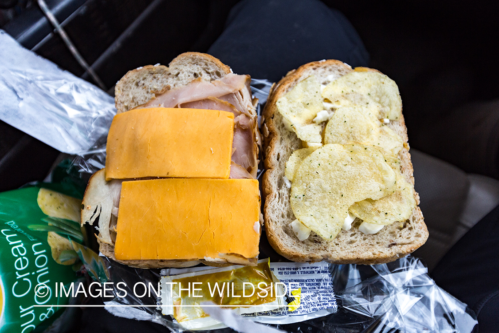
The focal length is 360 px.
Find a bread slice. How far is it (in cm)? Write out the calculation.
Pixel: (134, 98)
Edge pixels: (122, 263), (177, 56)
Span in pixels = √((177 − 122)² + (263 − 56)²) = 214 px
Physical span ≈ 14.8 cm
Distance from the camera = focal length × physical span / span in pixels = 360 × 14.8 / 214 = 24.9 cm
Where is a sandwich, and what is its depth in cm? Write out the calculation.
Pixel: (180, 169)
Edge pixels: (163, 267), (198, 54)
Span in pixels = √((198 − 163)² + (267 − 54)²) = 216 px
Physical span ≈ 12.5 cm
Distance from the camera = focal length × physical span / span in pixels = 360 × 12.5 / 216 = 20.8 cm
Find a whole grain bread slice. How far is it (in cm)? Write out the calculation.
Pixel: (279, 192)
Edge pixels: (272, 88), (369, 263)
Span in pixels = √((369 − 272)² + (263 − 88)²) = 200 px
Physical span ≈ 13.1 cm
Distance from the camera = focal length × physical span / span in pixels = 360 × 13.1 / 200 = 23.6 cm
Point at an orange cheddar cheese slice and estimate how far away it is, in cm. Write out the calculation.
Pixel: (188, 219)
Edge pixels: (117, 223), (259, 215)
Span in pixels = √((259 − 117)² + (223 − 215)²) = 142 px
Physical span ≈ 8.0 cm
Distance from the camera = focal length × physical span / span in pixels = 360 × 8.0 / 142 = 20.3 cm
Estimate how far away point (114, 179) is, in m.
0.218
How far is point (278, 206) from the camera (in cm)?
23.0
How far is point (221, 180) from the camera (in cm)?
20.2
